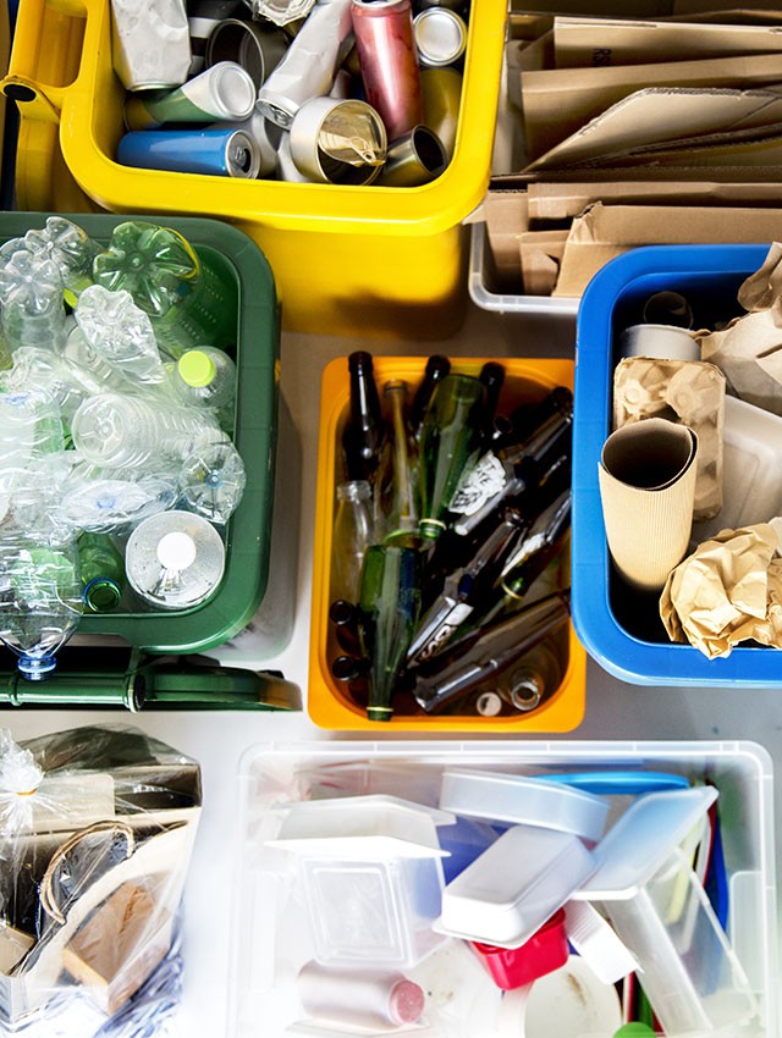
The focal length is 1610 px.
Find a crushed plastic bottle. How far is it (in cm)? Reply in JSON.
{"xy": [138, 430], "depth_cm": 157.7}
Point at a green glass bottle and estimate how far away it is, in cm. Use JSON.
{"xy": [387, 619], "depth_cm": 180.8}
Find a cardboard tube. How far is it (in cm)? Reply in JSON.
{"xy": [648, 498], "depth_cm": 136.4}
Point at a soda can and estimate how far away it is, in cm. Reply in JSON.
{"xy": [192, 152], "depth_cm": 162.8}
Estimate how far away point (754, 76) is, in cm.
162.6
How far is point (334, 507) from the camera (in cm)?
182.6
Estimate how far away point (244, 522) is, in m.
1.580
